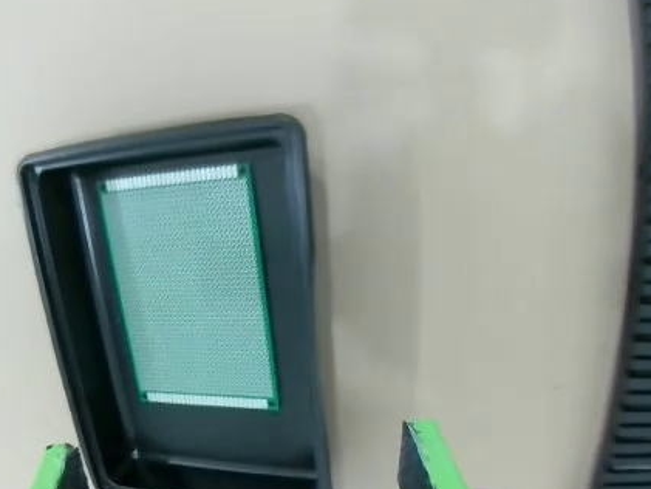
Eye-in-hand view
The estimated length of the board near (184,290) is 4.7 inches.
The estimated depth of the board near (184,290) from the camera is 10.5 inches.
